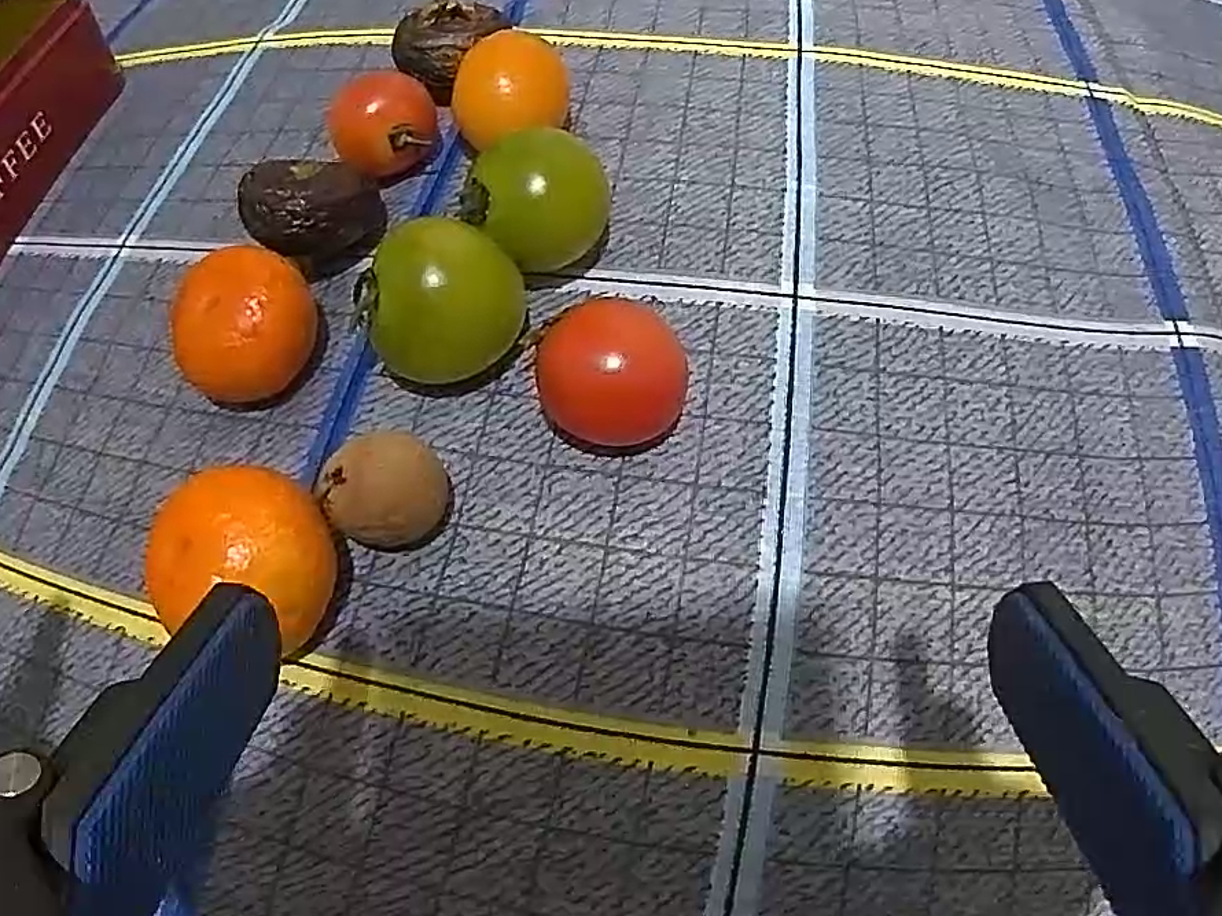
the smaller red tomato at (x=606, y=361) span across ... 1.2 inches
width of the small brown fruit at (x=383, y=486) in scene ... 1.0 inches
